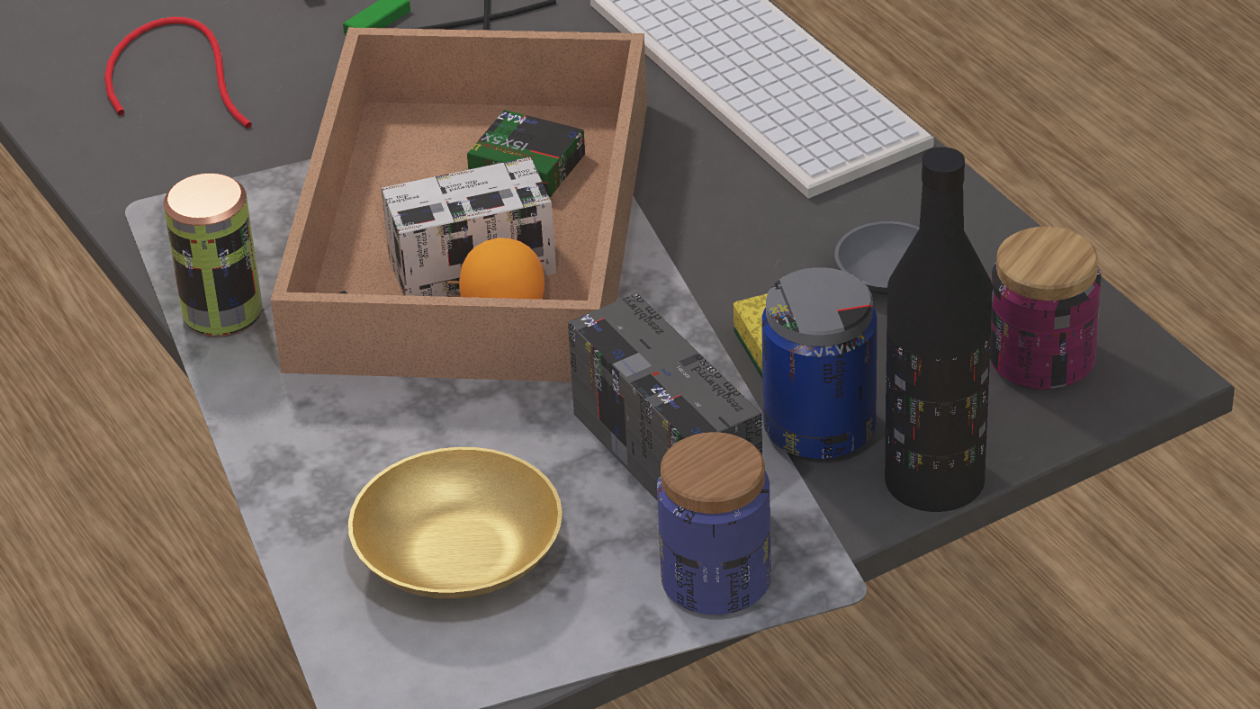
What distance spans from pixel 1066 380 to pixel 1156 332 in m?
0.11

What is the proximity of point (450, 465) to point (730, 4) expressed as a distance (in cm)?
67.0

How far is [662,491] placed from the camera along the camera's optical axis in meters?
2.30

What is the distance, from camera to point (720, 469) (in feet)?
7.52

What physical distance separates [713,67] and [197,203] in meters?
0.53

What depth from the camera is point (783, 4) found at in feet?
15.00

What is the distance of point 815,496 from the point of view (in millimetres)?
2440

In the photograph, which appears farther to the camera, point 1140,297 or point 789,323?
point 1140,297

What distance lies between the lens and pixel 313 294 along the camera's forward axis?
2.53 meters

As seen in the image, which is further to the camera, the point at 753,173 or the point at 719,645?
the point at 753,173

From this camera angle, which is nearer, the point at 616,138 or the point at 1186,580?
the point at 616,138

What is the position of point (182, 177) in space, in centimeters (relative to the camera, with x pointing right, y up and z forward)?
(-38.8, 15.3, 278.6)

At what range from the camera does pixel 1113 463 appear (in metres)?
2.49

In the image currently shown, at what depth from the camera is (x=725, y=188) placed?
8.996ft

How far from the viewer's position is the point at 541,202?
8.544ft

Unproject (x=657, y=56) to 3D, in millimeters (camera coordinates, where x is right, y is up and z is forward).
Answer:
(25, 267, 2878)

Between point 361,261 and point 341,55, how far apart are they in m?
0.21
